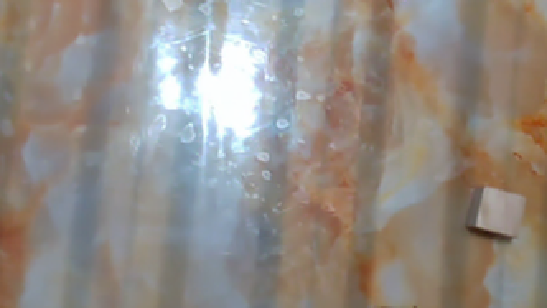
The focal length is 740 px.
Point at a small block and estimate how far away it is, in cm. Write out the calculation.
Pixel: (498, 206)
Opposite edges: (468, 206), (521, 217)
Size in pixels = sqrt((521 - 468)^2 + (217 - 206)^2) = 54 px
Real size ≈ 2.4 cm
Distance = focal length * real size / size in pixels = 740 * 2.4 / 54 = 32.9 cm
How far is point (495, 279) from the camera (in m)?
0.360
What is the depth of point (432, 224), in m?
0.362
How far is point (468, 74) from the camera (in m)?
0.368
